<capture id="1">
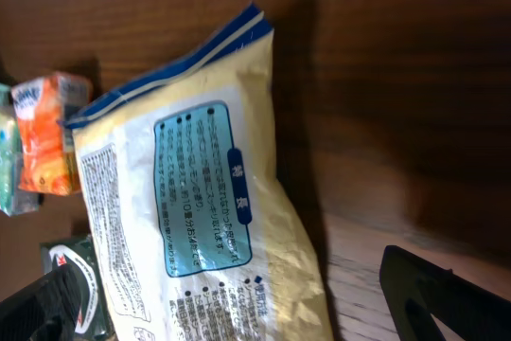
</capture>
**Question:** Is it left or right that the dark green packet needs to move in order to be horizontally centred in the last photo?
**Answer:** Right

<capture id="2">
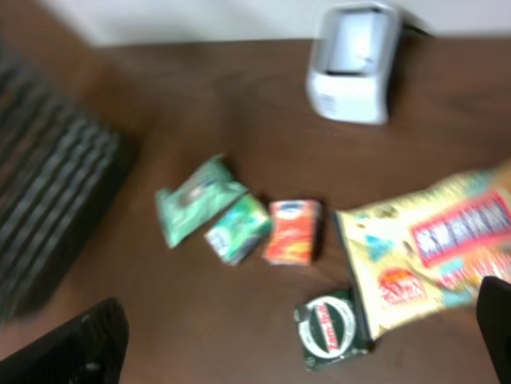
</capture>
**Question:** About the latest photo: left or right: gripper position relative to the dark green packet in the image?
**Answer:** Left

